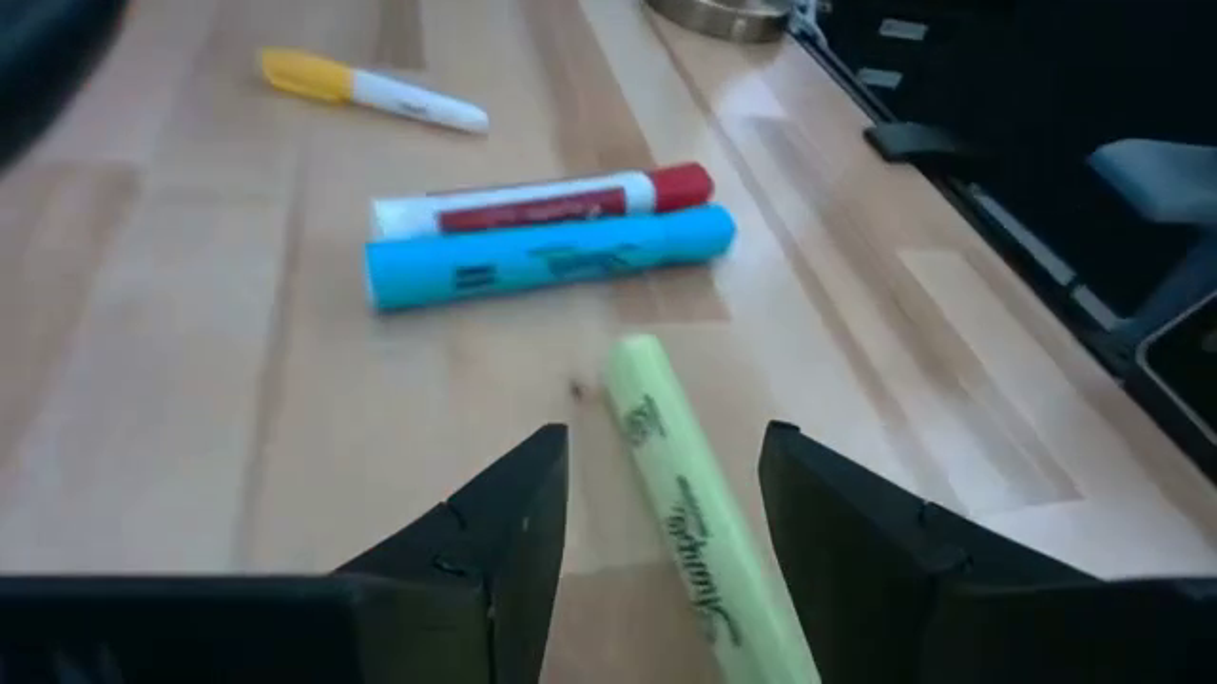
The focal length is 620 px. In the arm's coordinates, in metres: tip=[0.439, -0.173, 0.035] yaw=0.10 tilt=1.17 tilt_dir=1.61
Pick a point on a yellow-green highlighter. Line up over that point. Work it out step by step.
Yellow-green highlighter: pixel (679, 504)
Going straight down, the gripper lands at: (631, 562)
Error right in the image ≈ 0.008 m
Error up in the image ≈ 0.007 m
Image right, in the arm's axes = (cos(yaw), sin(yaw)) = (cos(0.10), sin(0.10)) = (0.995, 0.100)
Image up, in the arm's axes = (-sin(yaw), cos(yaw)) = (-0.100, 0.995)
Move = error right × image right + error up × image up = 0.008 × (0.995, 0.100) + 0.007 × (-0.100, 0.995) = (0.007, 0.008) m
New position = tip + move = (0.439, -0.173) + (0.007, 0.008) = (0.446, -0.165) m
Length of the move = √(0.007² + 0.008²) = 0.011 m
Lined up already (within 0.02 m)? 0.011 < 0.02, so yes
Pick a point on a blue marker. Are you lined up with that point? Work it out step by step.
Blue marker: pixel (552, 257)
Going straight down, the gripper lands at: (631, 562)
Error right in the image ≈ -0.026 m
Error up in the image ≈ 0.084 m
Image right, in the arm's axes = (cos(yaw), sin(yaw)) = (cos(0.10), sin(0.10)) = (0.995, 0.100)
Image up, in the arm's axes = (-sin(yaw), cos(yaw)) = (-0.100, 0.995)
Move = error right × image right + error up × image up = -0.026 × (0.995, 0.100) + 0.084 × (-0.100, 0.995) = (-0.034, 0.081) m
New position = tip + move = (0.439, -0.173) + (-0.034, 0.081) = (0.405, -0.092) m
Length of the move = √((-0.034)² + 0.081²) = 0.088 m
Lined up (within 0.02 m)? 0.088 ≥ 0.02, so no
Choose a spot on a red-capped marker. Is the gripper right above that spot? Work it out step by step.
Red-capped marker: pixel (542, 200)
Going straight down, the gripper lands at: (631, 562)
Error right in the image ≈ -0.031 m
Error up in the image ≈ 0.105 m
Image right, in the arm's axes = (cos(yaw), sin(yaw)) = (cos(0.10), sin(0.10)) = (0.995, 0.100)
Image up, in the arm's axes = (-sin(yaw), cos(yaw)) = (-0.100, 0.995)
Move = error right × image right + error up × image up = -0.031 × (0.995, 0.100) + 0.105 × (-0.100, 0.995) = (-0.041, 0.101) m
New position = tip + move = (0.439, -0.173) + (-0.041, 0.101) = (0.398, -0.072) m
Length of the move = √((-0.041)² + 0.101²) = 0.109 m
Lined up (within 0.02 m)? 0.109 ≥ 0.02, so no
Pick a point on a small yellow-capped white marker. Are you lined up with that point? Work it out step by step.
Small yellow-capped white marker: pixel (373, 84)
Going straight down, the gripper lands at: (631, 562)
Error right in the image ≈ -0.101 m
Error up in the image ≈ 0.169 m
Image right, in the arm's axes = (cos(yaw), sin(yaw)) = (cos(0.10), sin(0.10)) = (0.995, 0.100)
Image up, in the arm's axes = (-sin(yaw), cos(yaw)) = (-0.100, 0.995)
Move = error right × image right + error up × image up = -0.101 × (0.995, 0.100) + 0.169 × (-0.100, 0.995) = (-0.117, 0.158) m
New position = tip + move = (0.439, -0.173) + (-0.117, 0.158) = (0.322, -0.015) m
Length of the move = √((-0.117)² + 0.158²) = 0.197 m
Lined up (within 0.02 m)? 0.197 ≥ 0.02, so no
